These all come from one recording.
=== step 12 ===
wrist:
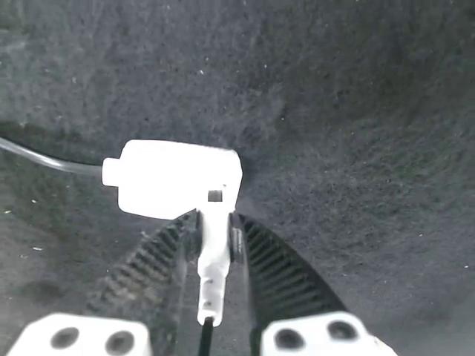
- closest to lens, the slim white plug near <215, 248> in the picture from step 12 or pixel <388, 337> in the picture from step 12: The slim white plug near <215, 248> in the picture from step 12
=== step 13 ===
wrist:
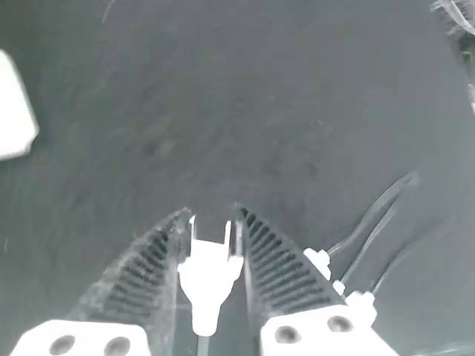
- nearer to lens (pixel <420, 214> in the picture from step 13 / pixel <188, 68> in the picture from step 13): Pixel <188, 68> in the picture from step 13
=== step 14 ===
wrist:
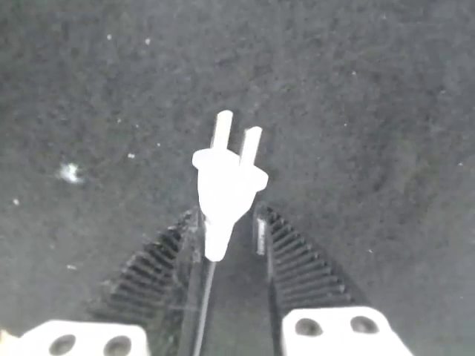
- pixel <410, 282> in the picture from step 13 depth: 0.354 metres
